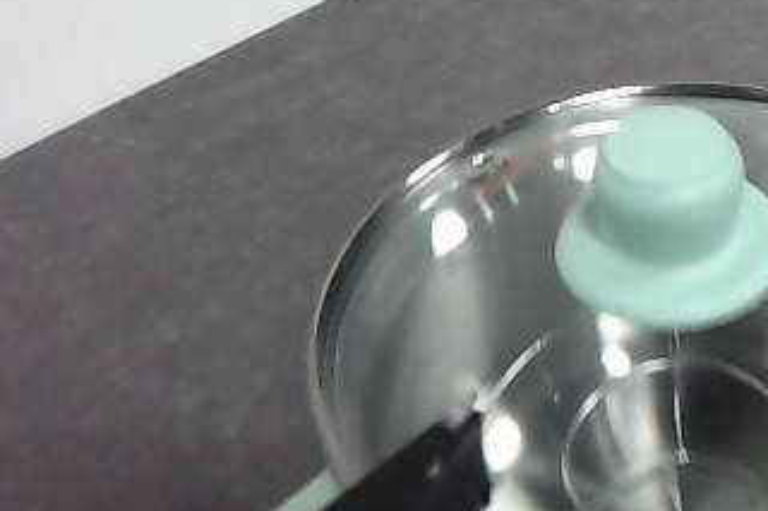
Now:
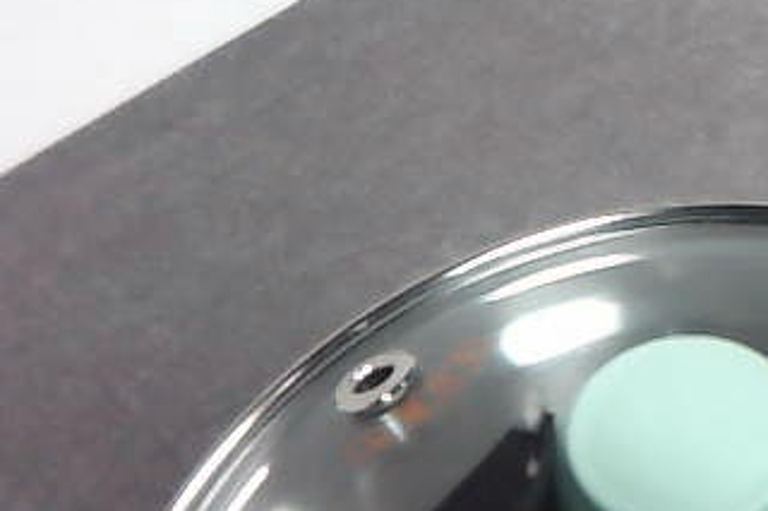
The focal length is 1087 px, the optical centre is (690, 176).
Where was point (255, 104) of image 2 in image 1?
[346, 49]
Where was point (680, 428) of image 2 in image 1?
[666, 136]
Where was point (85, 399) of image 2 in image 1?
[215, 253]
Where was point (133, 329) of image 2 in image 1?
[251, 207]
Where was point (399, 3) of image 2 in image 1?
out of view
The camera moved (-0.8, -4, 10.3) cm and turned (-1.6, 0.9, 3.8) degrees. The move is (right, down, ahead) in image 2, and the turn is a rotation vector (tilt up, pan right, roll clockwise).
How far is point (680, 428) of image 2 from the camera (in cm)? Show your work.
Match in image 1: (666, 136)
Lens distortion: small
Corrected for the turn = (666, 136) rotated by (1.6, -0.9, -3.8) degrees = (645, 108)
Shift in y = 108 − 428 = -320 px
Pixels from centre = 108 − 176 = -68 px
Depth = (focal length × move down − pixels from centre × move ahead) / shift = (1087 × (-4) − (-68) × 10.3) / (-320) = (-4348 − (-700.4)) / (-320) = -3647.6 / (-320) = 11.4 cm
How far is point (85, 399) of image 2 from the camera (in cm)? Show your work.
Match in image 1: (215, 253)
Lens distortion: small
Corrected for the turn = (215, 253) rotated by (1.6, -0.9, -3.8) degrees = (201, 255)
Shift in y = 255 − 399 = -144 px
Pixels from centre = 255 − 176 = 79 px
Depth = (focal length × move down − pixels from centre × move ahead) / shift = (1087 × (-4) − 79 × 10.3) / (-144) = (-4348 − 813.7) / (-144) = -5161.7 / (-144) = 35.8 cm
